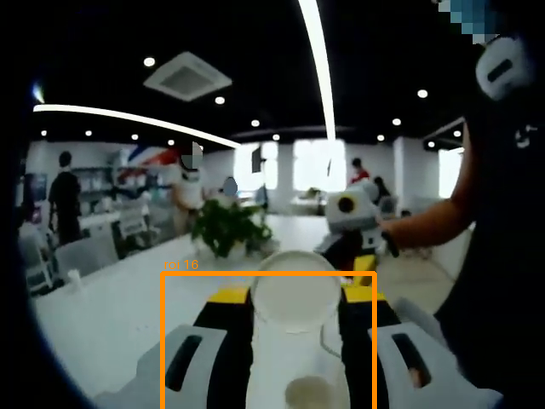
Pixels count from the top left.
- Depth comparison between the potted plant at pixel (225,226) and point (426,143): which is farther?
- point (426,143)
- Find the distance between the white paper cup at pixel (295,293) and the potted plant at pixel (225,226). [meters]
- 0.7m
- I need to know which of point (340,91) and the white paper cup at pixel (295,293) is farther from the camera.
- point (340,91)
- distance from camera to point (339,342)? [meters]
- 0.4m
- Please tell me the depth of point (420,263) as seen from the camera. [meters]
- 2.2m
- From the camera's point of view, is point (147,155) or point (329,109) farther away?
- point (147,155)
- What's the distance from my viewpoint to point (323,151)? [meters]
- 5.4m
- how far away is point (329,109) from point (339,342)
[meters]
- 3.7m
